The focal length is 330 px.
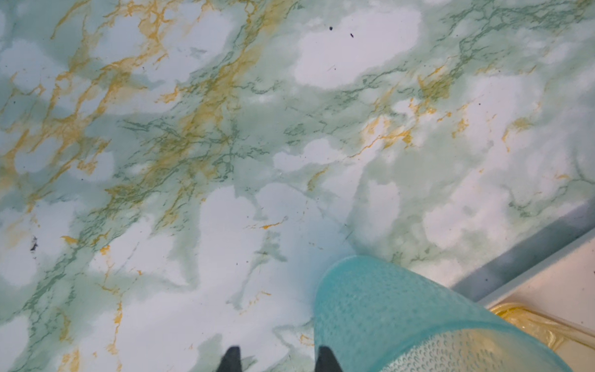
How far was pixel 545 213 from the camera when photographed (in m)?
0.224

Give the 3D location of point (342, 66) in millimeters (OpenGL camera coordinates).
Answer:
(27, 70, -206)

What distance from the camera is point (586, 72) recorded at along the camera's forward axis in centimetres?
22.2

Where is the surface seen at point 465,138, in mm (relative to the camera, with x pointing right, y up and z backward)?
(106, 28, -216)

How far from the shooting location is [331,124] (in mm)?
207

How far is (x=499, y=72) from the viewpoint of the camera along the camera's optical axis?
0.216m

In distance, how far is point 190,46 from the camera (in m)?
0.196

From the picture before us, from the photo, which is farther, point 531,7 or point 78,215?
point 531,7

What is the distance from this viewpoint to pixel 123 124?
19.5 centimetres

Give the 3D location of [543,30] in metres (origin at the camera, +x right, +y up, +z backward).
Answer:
(0.155, 0.093, -0.217)

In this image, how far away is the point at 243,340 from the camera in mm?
209

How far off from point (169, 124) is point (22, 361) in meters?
0.164

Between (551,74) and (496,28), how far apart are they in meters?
0.045

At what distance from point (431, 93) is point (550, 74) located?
0.078 metres

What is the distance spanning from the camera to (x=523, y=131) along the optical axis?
219mm

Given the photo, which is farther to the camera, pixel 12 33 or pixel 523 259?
pixel 523 259

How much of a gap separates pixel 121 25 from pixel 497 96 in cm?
23.8

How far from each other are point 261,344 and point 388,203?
11.5 centimetres

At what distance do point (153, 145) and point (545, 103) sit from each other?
248mm

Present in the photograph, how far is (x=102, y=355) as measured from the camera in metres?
0.201

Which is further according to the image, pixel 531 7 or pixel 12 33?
pixel 531 7
